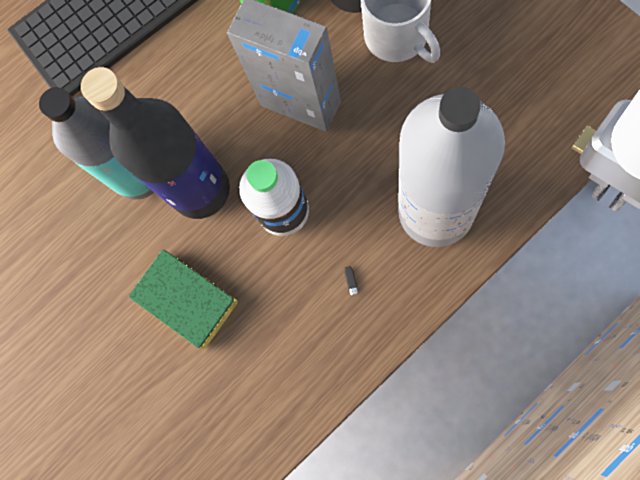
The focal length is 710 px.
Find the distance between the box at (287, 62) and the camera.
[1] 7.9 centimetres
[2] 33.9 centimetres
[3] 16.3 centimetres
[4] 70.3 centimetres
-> [4] 70.3 centimetres
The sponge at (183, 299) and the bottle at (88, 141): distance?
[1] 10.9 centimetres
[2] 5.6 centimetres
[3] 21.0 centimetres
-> [3] 21.0 centimetres
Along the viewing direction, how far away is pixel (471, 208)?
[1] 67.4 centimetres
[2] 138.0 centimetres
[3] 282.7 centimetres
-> [1] 67.4 centimetres
